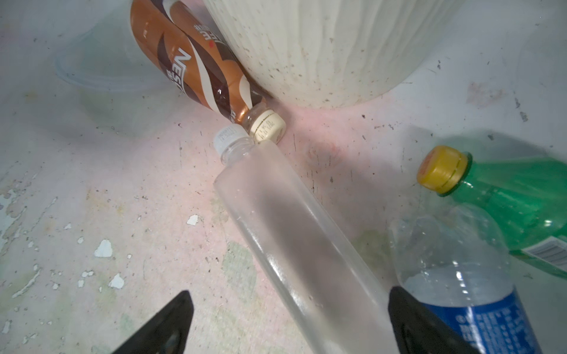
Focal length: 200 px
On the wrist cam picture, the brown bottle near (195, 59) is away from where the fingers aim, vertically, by 10.0 centimetres up.
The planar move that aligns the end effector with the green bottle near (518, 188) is 14.5 centimetres to the right and 3.0 centimetres up.
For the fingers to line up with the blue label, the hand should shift 10.8 centimetres to the right.
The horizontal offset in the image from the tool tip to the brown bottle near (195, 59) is 7.5 centimetres to the left.
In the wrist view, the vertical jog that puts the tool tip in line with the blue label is 2.1 centimetres down.
